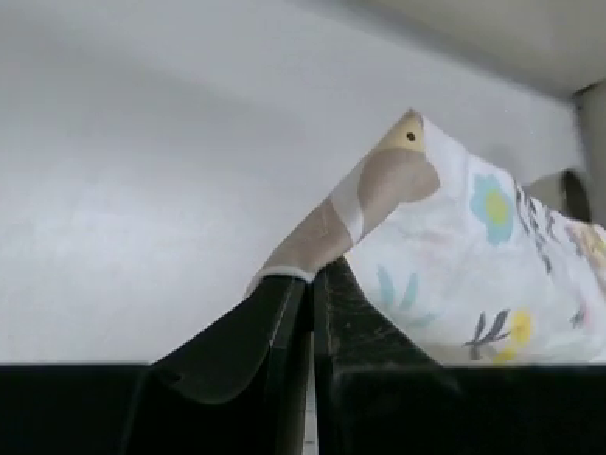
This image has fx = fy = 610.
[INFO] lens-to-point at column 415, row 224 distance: 6.9 inches
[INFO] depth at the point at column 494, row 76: 31.2 inches
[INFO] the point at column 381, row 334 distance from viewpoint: 3.6 inches
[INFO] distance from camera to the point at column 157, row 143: 18.4 inches
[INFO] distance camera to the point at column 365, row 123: 24.2 inches
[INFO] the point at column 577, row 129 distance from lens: 35.9 inches
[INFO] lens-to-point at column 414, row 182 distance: 6.8 inches
